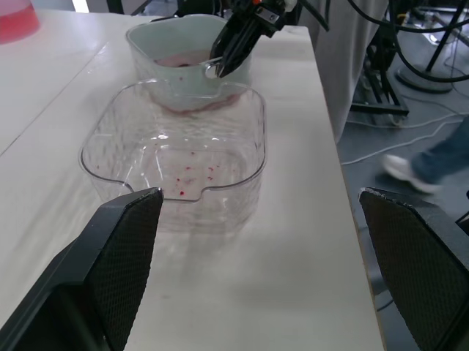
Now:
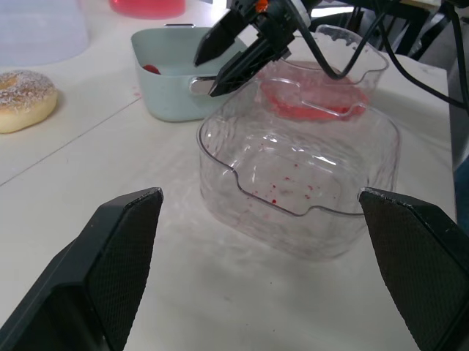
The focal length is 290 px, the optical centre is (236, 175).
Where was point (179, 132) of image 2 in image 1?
[71, 160]
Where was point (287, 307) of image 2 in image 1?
[217, 279]
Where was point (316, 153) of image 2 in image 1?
[207, 135]
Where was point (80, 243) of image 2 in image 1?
on the gripper
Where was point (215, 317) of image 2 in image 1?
[158, 315]
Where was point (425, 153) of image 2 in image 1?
[299, 104]
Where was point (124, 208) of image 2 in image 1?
on the gripper
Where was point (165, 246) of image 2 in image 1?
hidden
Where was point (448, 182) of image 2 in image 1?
[321, 123]
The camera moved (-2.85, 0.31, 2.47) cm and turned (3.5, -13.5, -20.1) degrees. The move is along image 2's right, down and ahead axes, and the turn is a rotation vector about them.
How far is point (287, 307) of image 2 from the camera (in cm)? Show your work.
Match in image 1: (217, 279)
Lens distortion: small
Without the rotation = (217, 279) rotated by (-3.5, 13.5, 20.1) degrees = (246, 298)
Parallax in x = 246 − 287 = -41 px
Pixels from centre = 246 − 236 = 10 px
Depth = (focal length × move right − pixels from centre × move ahead) / parallax = (290 × (-2.85) − 10 × 2.47) / (-41) = (-826.5 − 24.7) / (-41) = -851.2 / (-41) = 20.8 cm
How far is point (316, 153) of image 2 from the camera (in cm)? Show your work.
Match in image 1: (207, 135)
Lens distortion: small
Without the rotation = (207, 135) rotated by (-3.5, 13.5, 20.1) degrees = (287, 157)
Parallax in x = 287 − 316 = -29 px
Pixels from centre = 287 − 236 = 51 px
Depth = (focal length × move right − pixels from centre × move ahead) / parallax = (290 × (-2.85) − 51 × 2.47) / (-29) = (-826.5 − 125.97) / (-29) = -952.47 / (-29) = 32.8 cm
